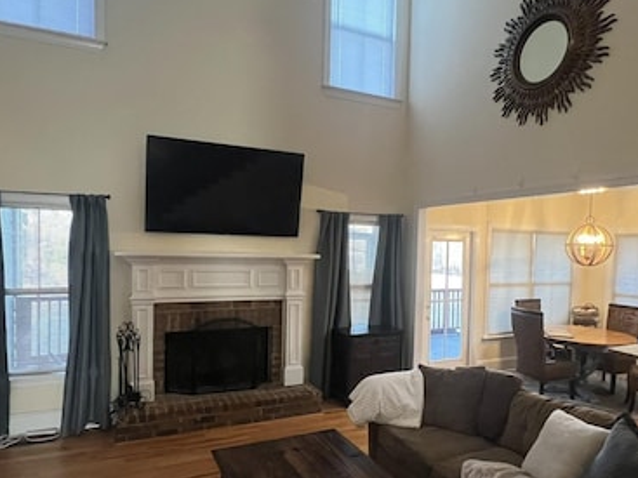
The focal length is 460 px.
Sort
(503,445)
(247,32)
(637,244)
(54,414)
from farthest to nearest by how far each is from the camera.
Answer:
(637,244) → (247,32) → (54,414) → (503,445)

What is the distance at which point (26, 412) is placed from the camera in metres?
4.04

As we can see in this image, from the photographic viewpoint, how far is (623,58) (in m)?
3.27

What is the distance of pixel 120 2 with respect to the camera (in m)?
4.33

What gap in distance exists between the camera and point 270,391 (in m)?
4.50

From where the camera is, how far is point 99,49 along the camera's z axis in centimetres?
424

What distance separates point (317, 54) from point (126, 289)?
10.2 feet

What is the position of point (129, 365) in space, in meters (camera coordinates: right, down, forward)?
(-1.72, 1.17, 4.19)

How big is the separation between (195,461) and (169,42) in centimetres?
369

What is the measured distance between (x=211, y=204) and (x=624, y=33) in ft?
11.7

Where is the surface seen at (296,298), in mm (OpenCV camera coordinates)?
(-228, 642, 4850)

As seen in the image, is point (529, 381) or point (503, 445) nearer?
point (503, 445)

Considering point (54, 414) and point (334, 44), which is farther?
point (334, 44)

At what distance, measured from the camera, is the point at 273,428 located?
411 centimetres

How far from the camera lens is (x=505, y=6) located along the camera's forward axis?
4.26 meters

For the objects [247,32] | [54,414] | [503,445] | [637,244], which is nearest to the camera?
[503,445]

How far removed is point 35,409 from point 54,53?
10.1 feet

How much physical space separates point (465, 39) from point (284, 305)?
128 inches

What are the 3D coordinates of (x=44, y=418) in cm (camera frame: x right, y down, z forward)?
(-241, 159, 405)

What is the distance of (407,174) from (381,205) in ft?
1.67

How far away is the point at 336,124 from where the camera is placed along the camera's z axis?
523 centimetres

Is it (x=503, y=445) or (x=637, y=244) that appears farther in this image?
(x=637, y=244)

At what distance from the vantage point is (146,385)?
4.21m
